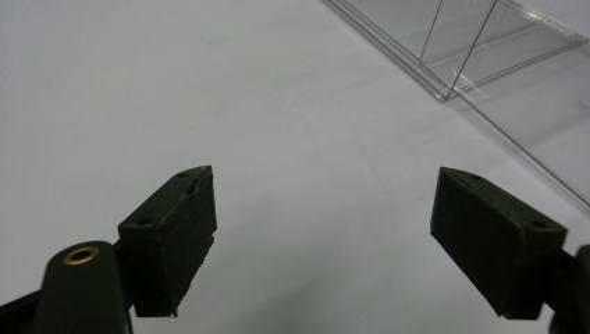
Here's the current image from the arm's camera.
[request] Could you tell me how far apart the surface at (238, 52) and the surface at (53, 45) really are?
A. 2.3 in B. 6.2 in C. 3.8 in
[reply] B. 6.2 in
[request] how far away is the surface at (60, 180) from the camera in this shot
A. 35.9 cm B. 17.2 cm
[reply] B. 17.2 cm
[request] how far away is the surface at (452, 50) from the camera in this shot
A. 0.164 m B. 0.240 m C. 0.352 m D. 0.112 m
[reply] B. 0.240 m
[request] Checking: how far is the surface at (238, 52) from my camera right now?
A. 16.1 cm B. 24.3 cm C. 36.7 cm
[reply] B. 24.3 cm
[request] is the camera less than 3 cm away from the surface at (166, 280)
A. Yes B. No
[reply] B. No
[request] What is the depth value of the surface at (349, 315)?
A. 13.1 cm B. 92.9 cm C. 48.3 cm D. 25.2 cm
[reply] A. 13.1 cm
